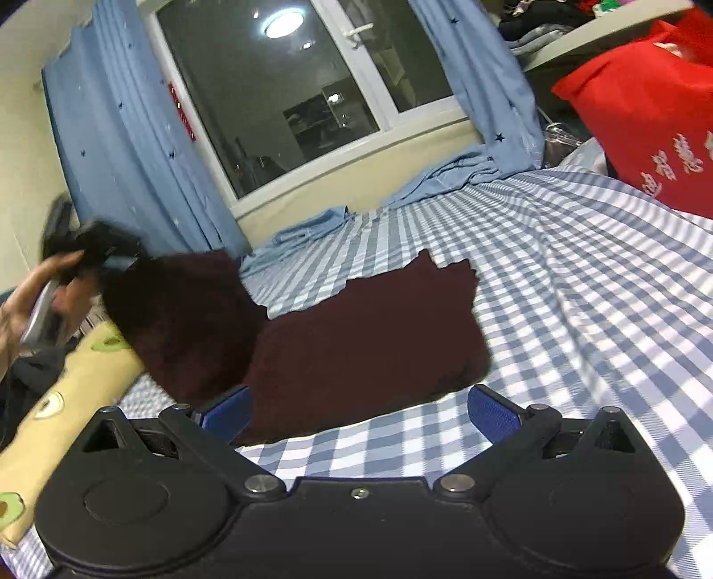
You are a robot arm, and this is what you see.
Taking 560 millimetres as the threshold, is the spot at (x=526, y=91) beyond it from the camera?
yes
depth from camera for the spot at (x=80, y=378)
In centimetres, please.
59.5 centimetres
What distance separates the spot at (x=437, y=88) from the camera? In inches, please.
46.9 inches
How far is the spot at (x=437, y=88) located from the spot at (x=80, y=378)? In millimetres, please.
1636 millimetres
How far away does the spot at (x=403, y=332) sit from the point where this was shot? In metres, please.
0.382 metres
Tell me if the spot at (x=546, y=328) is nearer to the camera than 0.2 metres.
no
